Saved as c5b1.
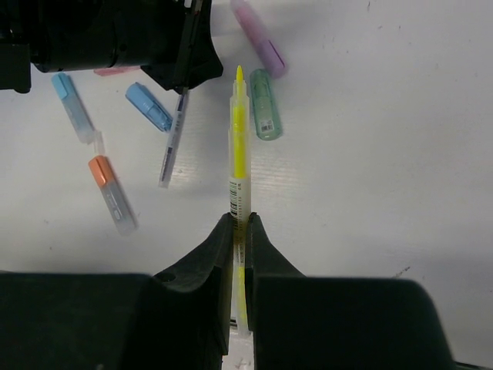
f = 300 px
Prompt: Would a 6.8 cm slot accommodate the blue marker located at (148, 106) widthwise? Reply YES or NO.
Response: YES.

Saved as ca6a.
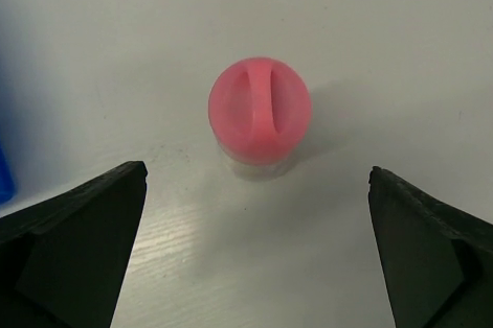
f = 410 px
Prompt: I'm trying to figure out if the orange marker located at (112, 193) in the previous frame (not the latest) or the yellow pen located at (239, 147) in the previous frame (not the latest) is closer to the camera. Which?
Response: yellow pen

